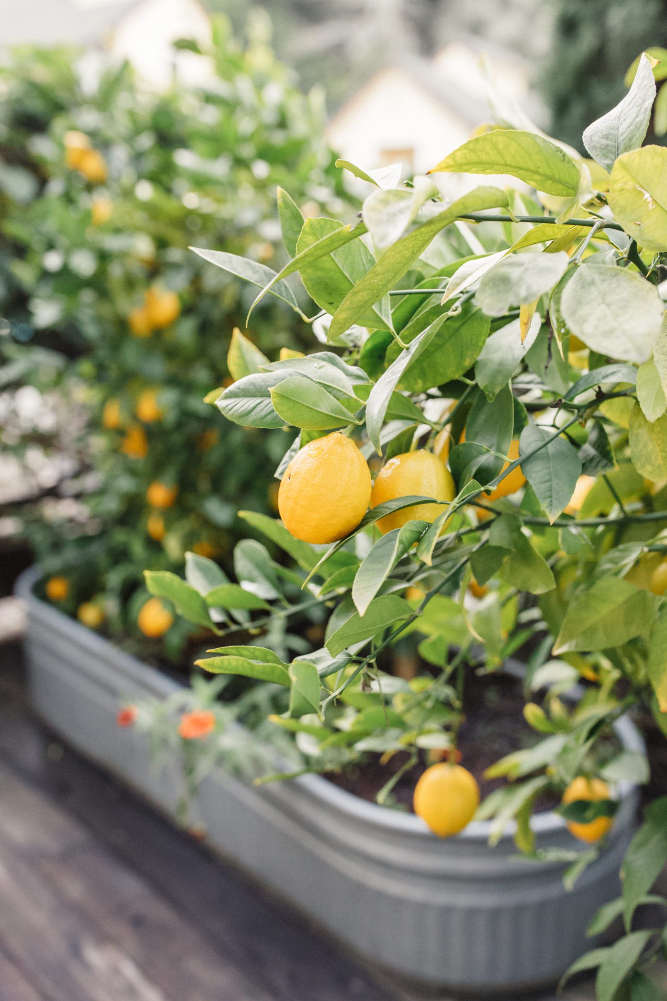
Q: Test: the yellow lemon located at (325, 489) width greater than 10cm? Answer yes or no.
A: No.
Q: From where this photo was taken, how far away is the yellow lemon located at (325, 489) in cm? Round it.
A: 73cm.
Q: distance camera the green leaf located at (405, 257)
Report lengths in cm. Round it.
A: 66cm.
Q: Estimate the actual length of the green leaf located at (405, 257). Report lengths in cm. Round it.
A: 13cm.
Q: What is the depth value of the galvanized metal planter located at (342, 840) in cm? Round it.
A: 173cm.
